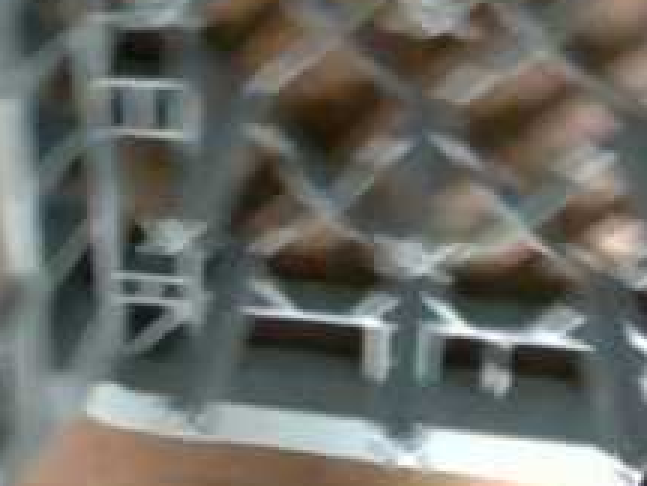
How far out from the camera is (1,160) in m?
0.250

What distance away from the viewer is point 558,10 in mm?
277

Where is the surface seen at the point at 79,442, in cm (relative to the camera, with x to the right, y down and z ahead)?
(-9.8, 7.9, 38.5)

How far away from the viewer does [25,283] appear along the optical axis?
26.7 cm

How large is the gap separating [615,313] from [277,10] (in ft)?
0.431

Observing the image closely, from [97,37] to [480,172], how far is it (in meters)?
0.122

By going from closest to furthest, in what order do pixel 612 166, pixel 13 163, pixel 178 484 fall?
pixel 13 163, pixel 612 166, pixel 178 484

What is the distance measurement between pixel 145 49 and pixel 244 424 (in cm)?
12.7

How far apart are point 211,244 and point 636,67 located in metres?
0.137

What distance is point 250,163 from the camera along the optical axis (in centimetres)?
31.3

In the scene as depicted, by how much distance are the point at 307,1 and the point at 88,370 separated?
13.4 centimetres

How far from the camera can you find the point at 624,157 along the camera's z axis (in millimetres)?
259

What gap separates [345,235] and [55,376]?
0.101 m

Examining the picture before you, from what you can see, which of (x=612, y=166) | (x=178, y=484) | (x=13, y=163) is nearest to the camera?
(x=13, y=163)

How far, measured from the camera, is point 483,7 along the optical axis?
27.8 centimetres

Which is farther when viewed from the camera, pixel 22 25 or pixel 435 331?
pixel 435 331

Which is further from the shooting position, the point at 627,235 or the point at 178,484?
the point at 178,484

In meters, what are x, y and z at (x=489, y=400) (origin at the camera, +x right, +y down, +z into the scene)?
(0.051, 0.049, 0.327)

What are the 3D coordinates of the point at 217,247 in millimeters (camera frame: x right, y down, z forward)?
(-35, 1, 317)

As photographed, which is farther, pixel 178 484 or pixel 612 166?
pixel 178 484

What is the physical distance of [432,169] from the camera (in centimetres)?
30.2

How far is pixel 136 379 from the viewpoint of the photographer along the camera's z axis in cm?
32.6

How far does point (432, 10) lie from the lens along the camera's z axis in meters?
0.279
